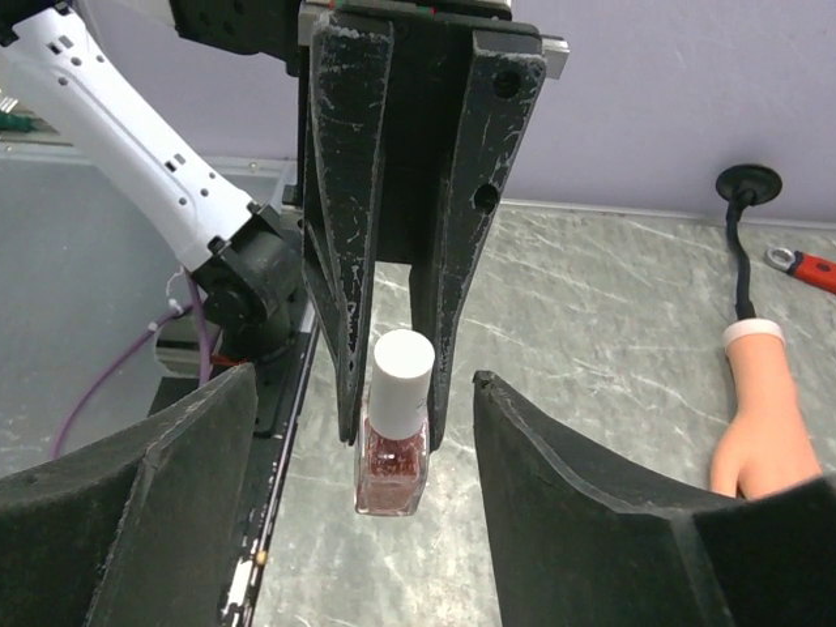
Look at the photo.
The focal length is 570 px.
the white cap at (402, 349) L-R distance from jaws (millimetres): right by 11
